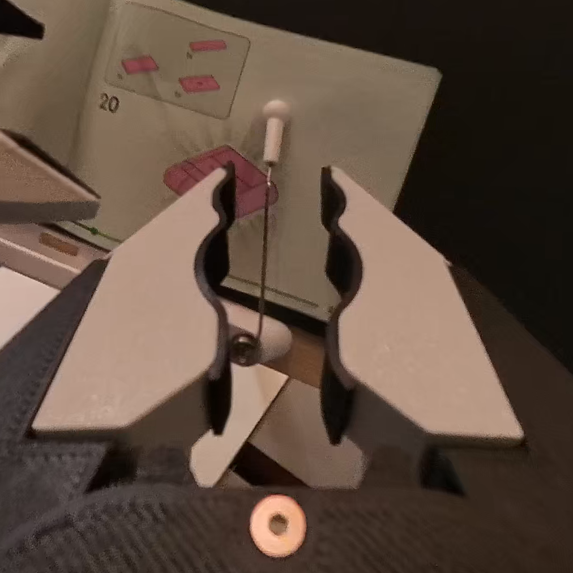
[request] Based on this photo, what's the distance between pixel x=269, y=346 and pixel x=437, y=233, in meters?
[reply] About 0.077 m.
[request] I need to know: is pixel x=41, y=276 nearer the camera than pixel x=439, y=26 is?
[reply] No.
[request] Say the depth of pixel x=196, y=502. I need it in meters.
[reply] About 0.057 m.
